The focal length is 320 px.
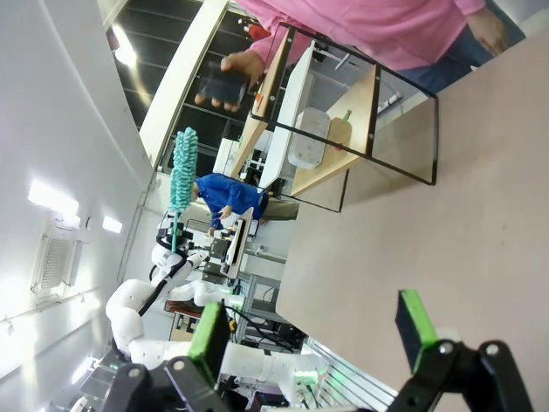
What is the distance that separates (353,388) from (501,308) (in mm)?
488

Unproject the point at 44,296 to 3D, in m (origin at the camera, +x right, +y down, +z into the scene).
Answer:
(-2.414, 0.931, 2.628)

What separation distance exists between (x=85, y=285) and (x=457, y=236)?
4.610 m

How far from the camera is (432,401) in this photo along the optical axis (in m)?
0.069

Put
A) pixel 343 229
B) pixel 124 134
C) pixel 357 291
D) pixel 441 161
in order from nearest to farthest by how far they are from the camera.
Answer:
1. pixel 441 161
2. pixel 357 291
3. pixel 343 229
4. pixel 124 134

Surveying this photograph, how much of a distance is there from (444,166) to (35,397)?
4.315 meters

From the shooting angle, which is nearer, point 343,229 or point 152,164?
point 343,229

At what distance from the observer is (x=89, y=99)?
8.041 ft

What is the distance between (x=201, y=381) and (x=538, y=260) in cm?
40.6

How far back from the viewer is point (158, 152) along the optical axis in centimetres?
526.1

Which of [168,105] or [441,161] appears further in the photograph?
[168,105]

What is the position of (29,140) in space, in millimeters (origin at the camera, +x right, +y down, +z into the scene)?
(-1775, -494, 1793)

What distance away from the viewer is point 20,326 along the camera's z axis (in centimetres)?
214.1

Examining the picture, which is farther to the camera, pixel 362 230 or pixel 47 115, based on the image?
pixel 47 115

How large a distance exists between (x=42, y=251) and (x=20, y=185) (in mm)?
863

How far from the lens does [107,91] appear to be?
273.5 centimetres

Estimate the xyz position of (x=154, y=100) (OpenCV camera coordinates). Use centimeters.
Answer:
(-215.5, -190.2, 524.7)

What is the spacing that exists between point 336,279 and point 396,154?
0.354 metres

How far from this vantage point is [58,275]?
2876mm

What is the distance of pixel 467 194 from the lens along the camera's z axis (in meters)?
0.453

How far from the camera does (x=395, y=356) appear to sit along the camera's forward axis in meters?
0.494

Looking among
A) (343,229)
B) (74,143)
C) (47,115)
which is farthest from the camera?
(74,143)

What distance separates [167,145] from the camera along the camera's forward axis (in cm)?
551.5
